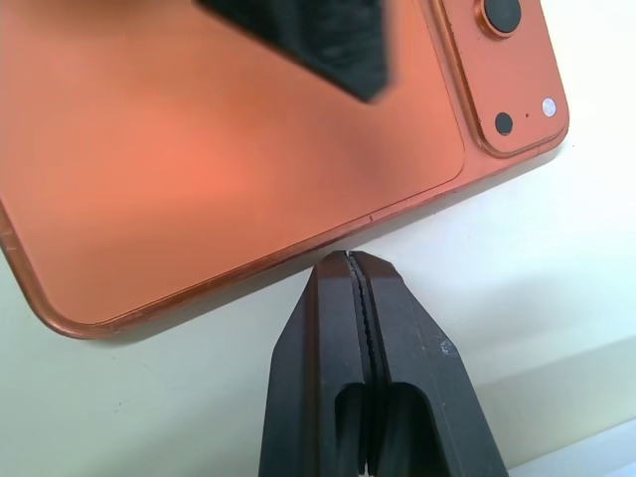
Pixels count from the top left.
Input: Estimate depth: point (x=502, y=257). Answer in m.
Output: 0.114 m.
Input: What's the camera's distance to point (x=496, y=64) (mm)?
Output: That's 107 mm.
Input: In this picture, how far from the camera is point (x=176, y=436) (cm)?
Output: Roughly 9.3 cm from the viewpoint.
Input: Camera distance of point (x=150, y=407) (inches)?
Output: 3.6 in.
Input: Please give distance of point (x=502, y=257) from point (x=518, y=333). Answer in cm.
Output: approx 2.2 cm
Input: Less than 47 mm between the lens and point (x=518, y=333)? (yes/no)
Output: No.
